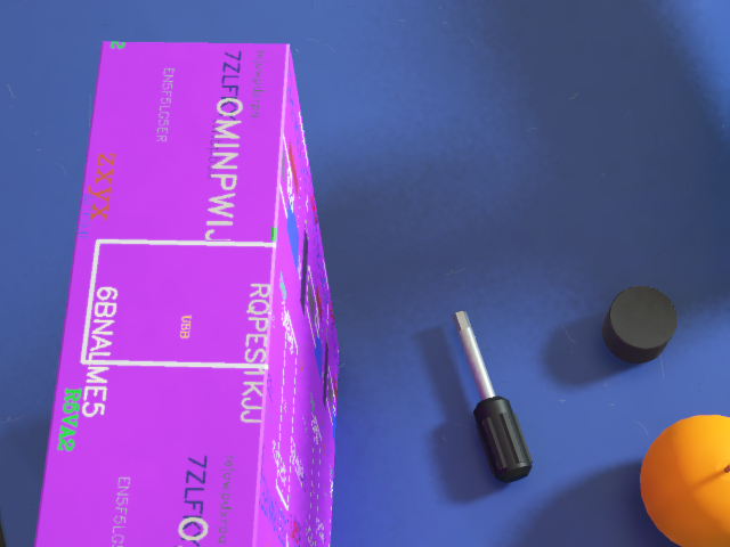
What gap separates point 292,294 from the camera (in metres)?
0.381

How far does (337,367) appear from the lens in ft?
2.000

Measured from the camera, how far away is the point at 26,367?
626mm

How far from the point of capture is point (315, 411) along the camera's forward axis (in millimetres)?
480

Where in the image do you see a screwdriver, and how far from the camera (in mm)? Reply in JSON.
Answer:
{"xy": [494, 415], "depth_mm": 589}

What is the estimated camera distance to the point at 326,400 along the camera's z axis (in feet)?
1.778

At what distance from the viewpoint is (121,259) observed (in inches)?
13.10

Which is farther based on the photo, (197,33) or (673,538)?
(197,33)

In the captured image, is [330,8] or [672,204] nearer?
[672,204]

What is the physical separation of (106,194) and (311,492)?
17.7cm

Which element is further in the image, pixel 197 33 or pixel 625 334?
pixel 197 33

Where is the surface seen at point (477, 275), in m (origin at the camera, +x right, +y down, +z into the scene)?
(0.059, 0.001, 0.637)

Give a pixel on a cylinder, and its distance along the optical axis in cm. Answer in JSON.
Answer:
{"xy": [639, 324], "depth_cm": 59.9}

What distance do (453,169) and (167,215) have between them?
0.342m

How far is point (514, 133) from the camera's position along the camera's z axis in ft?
2.191

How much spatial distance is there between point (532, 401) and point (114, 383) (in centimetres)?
33.0

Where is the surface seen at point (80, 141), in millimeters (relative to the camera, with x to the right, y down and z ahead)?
(-158, -73, 674)

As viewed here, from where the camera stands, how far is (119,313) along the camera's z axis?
0.327m

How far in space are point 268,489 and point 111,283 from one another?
0.231ft
